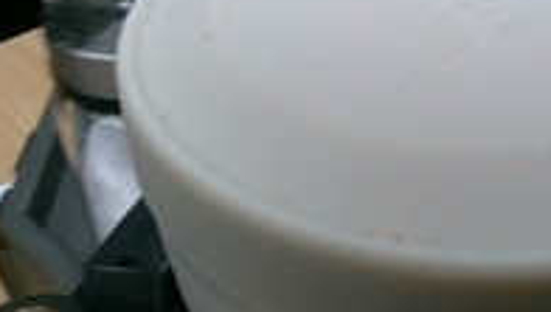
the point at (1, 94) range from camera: 21.2 inches.
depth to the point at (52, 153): 11.0 inches.
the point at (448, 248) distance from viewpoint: 1.6 inches.
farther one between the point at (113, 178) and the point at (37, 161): The point at (37, 161).
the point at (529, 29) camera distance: 2.1 inches.
